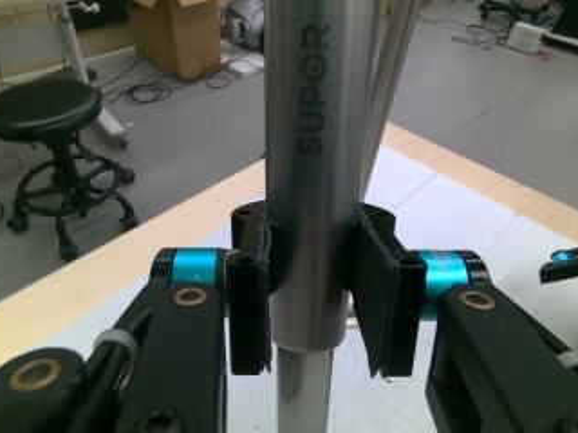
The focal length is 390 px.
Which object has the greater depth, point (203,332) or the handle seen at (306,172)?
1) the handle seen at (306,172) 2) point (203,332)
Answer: 1
